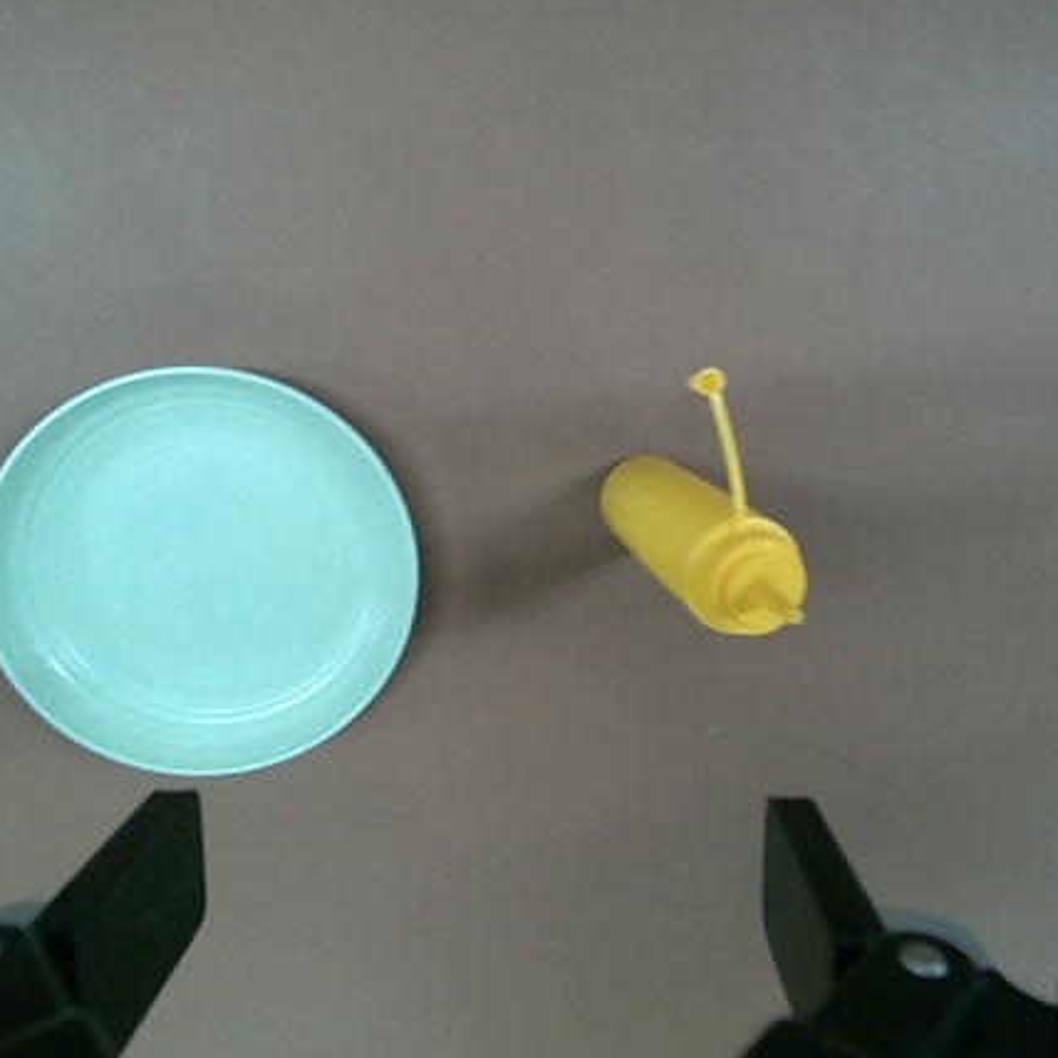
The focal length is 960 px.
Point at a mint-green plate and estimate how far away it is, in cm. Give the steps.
Location: (194, 553)
Endpoints: (195, 367), (195, 774)
Apparent size = 774 - 367 = 407 px
Actual size ~ 19.9 cm
Distance = focal length * actual size / apparent size = 960 * 19.9 / 407 = 46.9 cm
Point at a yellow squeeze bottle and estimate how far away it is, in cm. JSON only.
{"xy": [734, 566], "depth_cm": 35.6}
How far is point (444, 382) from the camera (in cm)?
47.6
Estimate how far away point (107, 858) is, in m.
0.125
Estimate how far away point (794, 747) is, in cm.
54.8
